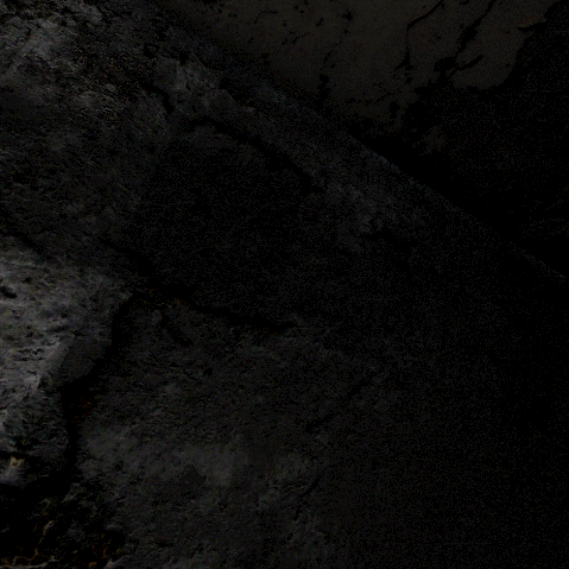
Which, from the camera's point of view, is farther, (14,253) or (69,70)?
(69,70)

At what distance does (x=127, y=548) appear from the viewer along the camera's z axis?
1.79m

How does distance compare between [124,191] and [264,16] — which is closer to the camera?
[124,191]

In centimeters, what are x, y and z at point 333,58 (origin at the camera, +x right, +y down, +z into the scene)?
(33, -153, 249)

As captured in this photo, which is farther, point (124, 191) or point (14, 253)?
point (124, 191)

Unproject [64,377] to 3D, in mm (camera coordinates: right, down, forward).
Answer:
(-1005, 421, 1817)

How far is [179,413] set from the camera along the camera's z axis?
2.01 m

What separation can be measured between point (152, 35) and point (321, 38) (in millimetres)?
1090

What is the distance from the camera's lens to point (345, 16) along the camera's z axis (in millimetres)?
2212

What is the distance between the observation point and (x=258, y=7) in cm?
230

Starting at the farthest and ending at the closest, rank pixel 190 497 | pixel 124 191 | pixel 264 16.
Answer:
1. pixel 264 16
2. pixel 124 191
3. pixel 190 497

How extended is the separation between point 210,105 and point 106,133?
716mm

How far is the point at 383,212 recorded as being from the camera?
305 centimetres

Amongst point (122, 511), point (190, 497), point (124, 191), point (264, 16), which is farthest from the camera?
point (264, 16)

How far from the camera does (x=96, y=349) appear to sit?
1.90 metres

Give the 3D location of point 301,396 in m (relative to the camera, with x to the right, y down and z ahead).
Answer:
(0.11, 0.67, 2.35)

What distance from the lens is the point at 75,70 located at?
2.14 m

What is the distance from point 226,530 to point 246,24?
117 inches

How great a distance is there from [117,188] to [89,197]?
149 mm

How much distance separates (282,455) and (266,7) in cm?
269

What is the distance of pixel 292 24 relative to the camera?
7.68ft

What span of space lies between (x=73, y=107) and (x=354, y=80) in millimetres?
1788

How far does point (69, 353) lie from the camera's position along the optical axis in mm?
1845
